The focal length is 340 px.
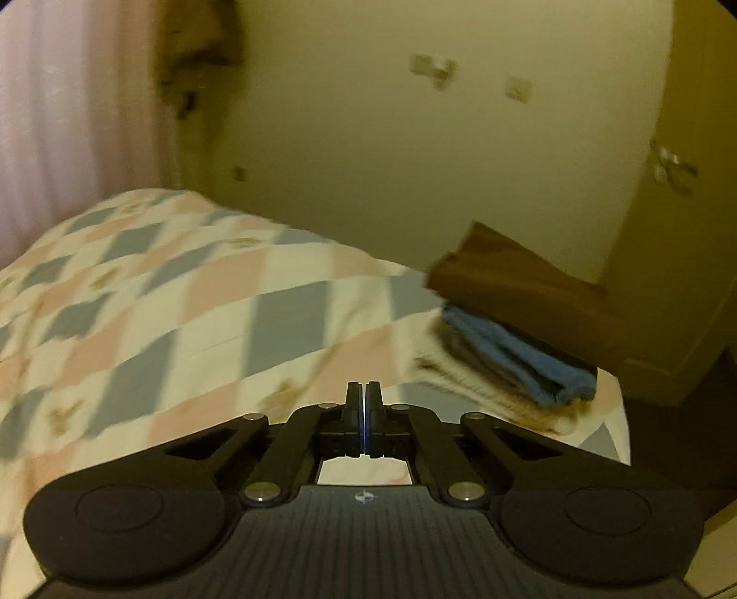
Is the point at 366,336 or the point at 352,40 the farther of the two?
the point at 352,40

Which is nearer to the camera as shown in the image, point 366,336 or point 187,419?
point 187,419

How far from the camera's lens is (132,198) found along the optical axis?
0.966m

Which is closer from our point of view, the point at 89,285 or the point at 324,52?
the point at 89,285

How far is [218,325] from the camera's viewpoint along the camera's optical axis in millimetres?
511

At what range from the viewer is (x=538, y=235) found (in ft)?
4.358

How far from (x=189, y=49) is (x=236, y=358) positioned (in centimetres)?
140.9

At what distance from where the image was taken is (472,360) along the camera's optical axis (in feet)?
1.597

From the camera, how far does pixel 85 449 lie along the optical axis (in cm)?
34.0

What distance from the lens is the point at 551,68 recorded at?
35.93 inches

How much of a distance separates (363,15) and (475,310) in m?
1.420

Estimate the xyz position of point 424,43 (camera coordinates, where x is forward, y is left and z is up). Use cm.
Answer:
(106.2, -23.6, 107.9)

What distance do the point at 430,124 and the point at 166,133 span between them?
1331mm

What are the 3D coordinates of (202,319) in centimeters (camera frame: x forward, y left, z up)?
(51.4, 26.3, -1.3)

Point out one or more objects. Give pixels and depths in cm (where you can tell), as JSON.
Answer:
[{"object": "pink curtain", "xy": [55, 115]}, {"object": "quilted bed", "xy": [207, 300], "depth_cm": 53.8}, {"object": "cupboard door", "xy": [668, 208]}]

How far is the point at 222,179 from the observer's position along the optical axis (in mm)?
1942

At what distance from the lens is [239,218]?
2.810ft

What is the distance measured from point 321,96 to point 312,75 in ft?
0.395
